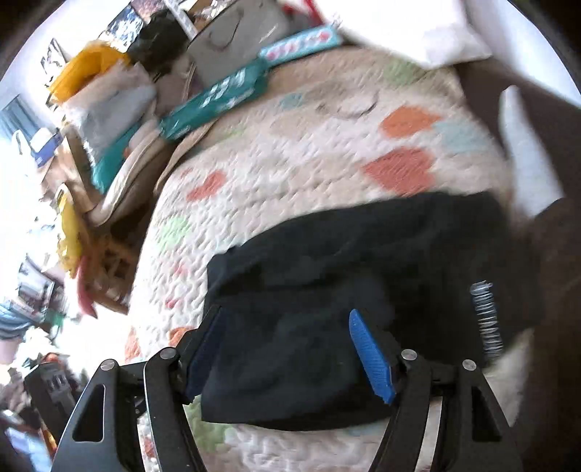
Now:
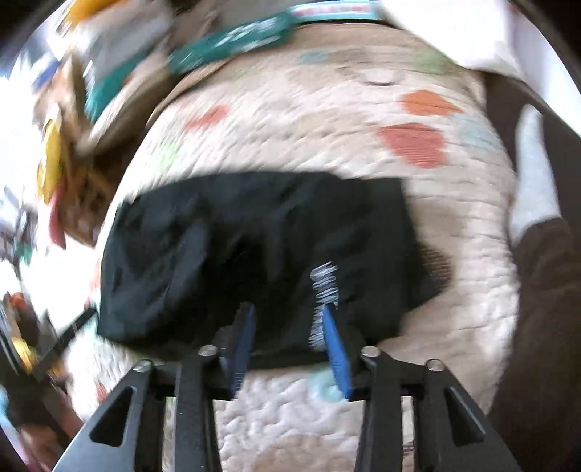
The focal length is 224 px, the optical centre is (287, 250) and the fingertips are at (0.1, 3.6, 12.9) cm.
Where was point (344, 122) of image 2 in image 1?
[331, 168]
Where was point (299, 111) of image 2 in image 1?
[287, 165]
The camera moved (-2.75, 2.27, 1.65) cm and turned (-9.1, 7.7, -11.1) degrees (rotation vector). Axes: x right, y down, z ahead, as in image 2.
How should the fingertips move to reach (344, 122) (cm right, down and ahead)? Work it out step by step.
Same point in image 1: (331, 168)
Lens distortion: too large to triangulate
Depth ≈ 24.1 cm
Right of the camera ≈ 7.2 cm
Down from the camera ≈ -16.0 cm
Offset = (right, down, depth) - fingertips = (7.2, -16.0, 24.1) - (0.1, 3.6, 12.9) = (7.1, -19.6, 11.2) cm
Between the fingers? no
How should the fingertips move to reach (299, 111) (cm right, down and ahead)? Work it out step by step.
Same point in image 1: (287, 165)
Lens distortion: large, but it has little effect on this depth
Without the rotation = (287, 165) rotated by (9.1, -7.7, 11.1) degrees = (277, 120)
Disparity in x = 277 - 299 = -22 px
Pixels from centre = 277 - 287 = -10 px
Depth = (focal length * move right - pixels from centre * move ahead) / disparity = (224 * (-2.75) - (-10) * 1.65) / (-22) = (-616 - (-16.5)) / (-22) = -599.5 / (-22) = 27.2 cm
Right of the camera ≈ 1.7 cm
Down from the camera ≈ -19.6 cm
Offset = (right, down, depth) - fingertips = (1.7, -19.6, 27.2) - (0.1, 3.6, 12.9) = (1.6, -23.2, 14.3) cm
Between the fingers? no
